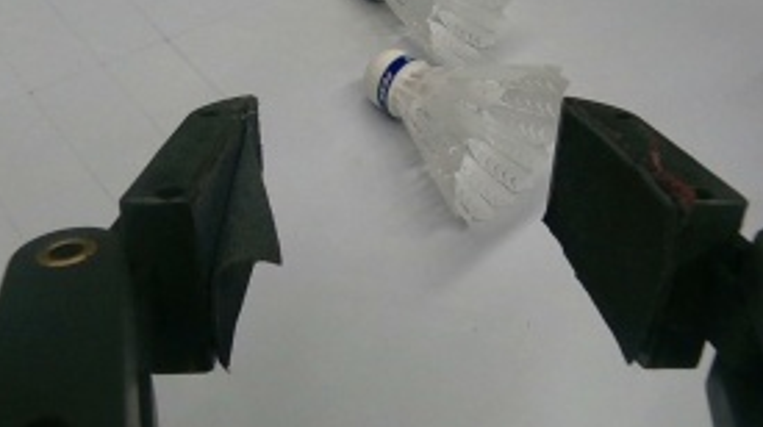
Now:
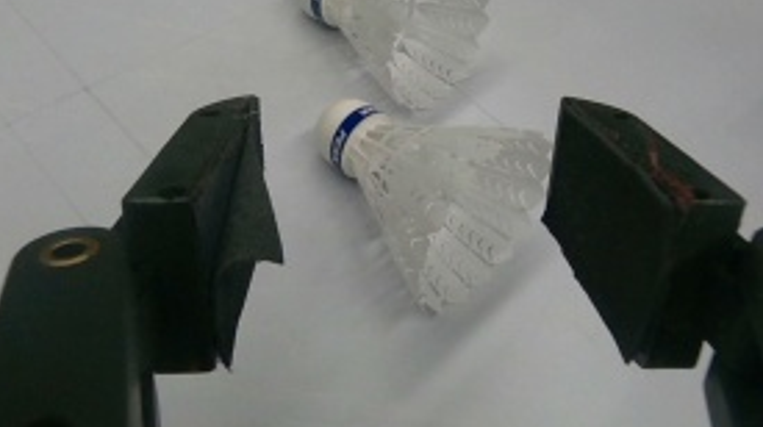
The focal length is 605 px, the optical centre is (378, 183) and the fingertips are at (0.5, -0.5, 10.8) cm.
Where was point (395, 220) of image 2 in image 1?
[431, 152]
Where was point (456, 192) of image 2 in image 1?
[484, 131]
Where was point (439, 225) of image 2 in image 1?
[469, 159]
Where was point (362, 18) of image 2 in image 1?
out of view
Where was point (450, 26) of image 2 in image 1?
out of view
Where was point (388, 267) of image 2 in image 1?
[427, 188]
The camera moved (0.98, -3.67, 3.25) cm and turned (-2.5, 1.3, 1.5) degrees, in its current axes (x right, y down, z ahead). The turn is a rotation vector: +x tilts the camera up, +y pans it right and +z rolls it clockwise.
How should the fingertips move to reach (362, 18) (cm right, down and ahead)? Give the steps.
In image 1: out of view, so can't triangulate
Depth by eye ~ 23.0 cm
Right of the camera = (x - centre x) * depth / focal length = (362 - 378) * 23.0 / 605 = -0.6 cm
Down from the camera = (y - centre y) * depth / focal length = (18 - 183) * 23.0 / 605 = -6.3 cm
From the fingertips = (right, down, depth) - fingertips = (-0.6, -6.3, 23.0) - (0.5, -0.5, 10.8) = (-1.1, -5.8, 12.2) cm
Between the fingers? no
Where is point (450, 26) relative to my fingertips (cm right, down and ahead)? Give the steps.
In image 1: out of view, so can't triangulate
Depth by eye ~ 24.1 cm
Right of the camera = (x - centre x) * depth / focal length = (450 - 378) * 24.1 / 605 = 2.9 cm
Down from the camera = (y - centre y) * depth / focal length = (26 - 183) * 24.1 / 605 = -6.3 cm
From the fingertips = (right, down, depth) - fingertips = (2.9, -6.3, 24.1) - (0.5, -0.5, 10.8) = (2.4, -5.8, 13.3) cm
Between the fingers? no
